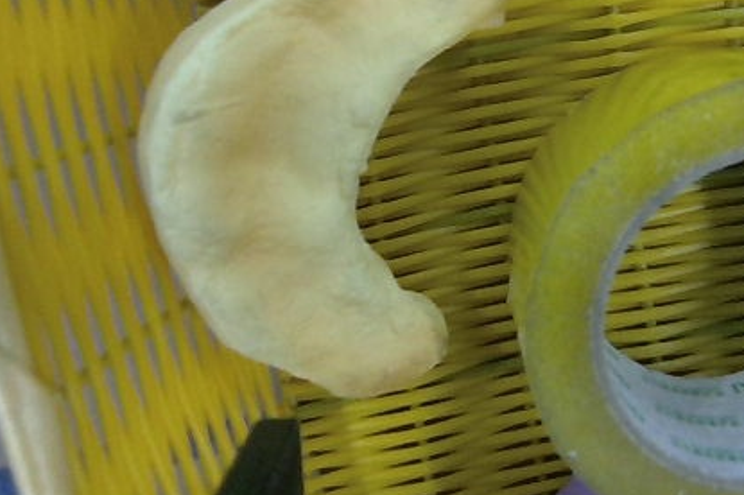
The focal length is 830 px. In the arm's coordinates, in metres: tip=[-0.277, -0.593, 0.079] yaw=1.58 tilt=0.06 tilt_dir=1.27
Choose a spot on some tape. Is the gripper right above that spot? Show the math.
Tape: pixel (701, 458)
Spot straight below the gripper: (536, 380)
Offset right in the image ≈ 0.040 m
Offset up in the image ≈ -0.025 m
Image right, in the arm's axes = (cos(yaw), sin(yaw)) = (cos(1.58), sin(1.58)) = (-0.009, 1.000)
Image up, in the arm's axes = (-sin(yaw), cos(yaw)) = (-1.000, -0.009)
Move = offset right · image right + offset up · image up = 0.040 · (-0.009, 1.000) + (-0.025) · (-1.000, -0.009) = (0.025, 0.040) m
Goal = tip + move = (-0.277, -0.593) + (0.025, 0.040) = (-0.252, -0.553) m
Distance to move = √(0.025² + 0.040²) = 0.047 m
Lined up (within 0.02 m)? 0.047 ≥ 0.02, so no
